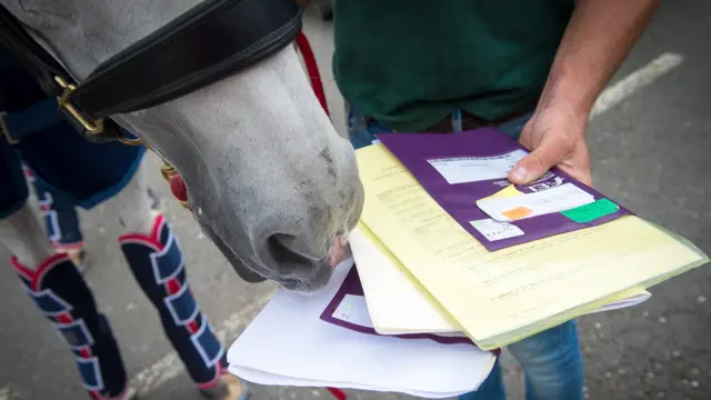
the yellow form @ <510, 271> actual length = 11.3 inches
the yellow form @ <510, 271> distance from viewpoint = 31.0 inches
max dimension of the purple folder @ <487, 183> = 9.6 inches
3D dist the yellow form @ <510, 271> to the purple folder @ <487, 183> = 4.6 inches
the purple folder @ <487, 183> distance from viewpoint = 34.6 inches
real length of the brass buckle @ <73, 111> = 2.4 inches
